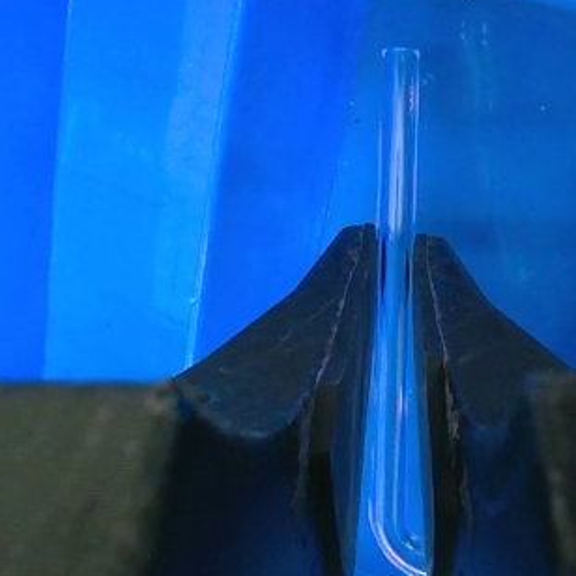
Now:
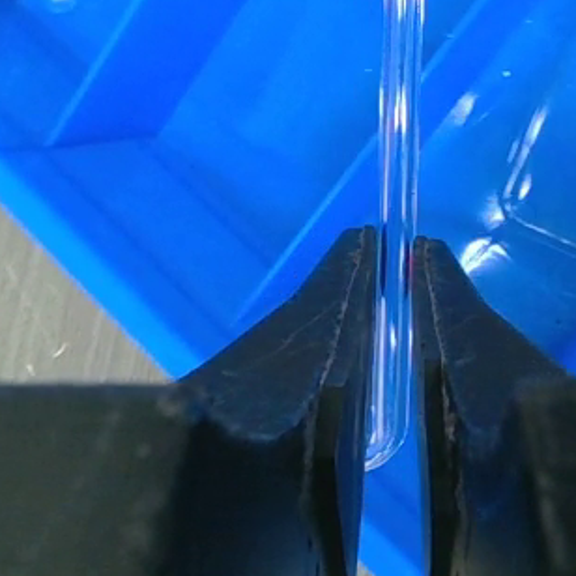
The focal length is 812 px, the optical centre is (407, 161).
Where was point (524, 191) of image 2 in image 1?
hidden
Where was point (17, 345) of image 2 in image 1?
out of view
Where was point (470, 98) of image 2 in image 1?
hidden
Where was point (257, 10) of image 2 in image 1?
[65, 256]
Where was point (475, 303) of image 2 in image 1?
on the gripper
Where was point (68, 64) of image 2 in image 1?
out of view
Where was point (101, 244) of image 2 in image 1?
out of view
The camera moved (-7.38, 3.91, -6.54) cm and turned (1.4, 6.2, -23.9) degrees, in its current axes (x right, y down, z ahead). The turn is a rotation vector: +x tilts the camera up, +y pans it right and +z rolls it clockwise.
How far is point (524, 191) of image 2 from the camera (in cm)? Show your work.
Match in image 1: hidden, so can't triangulate
Depth ≈ 26.7 cm
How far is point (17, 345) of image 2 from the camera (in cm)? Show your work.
Match in image 1: out of view, so can't triangulate
Depth ≈ 34.5 cm
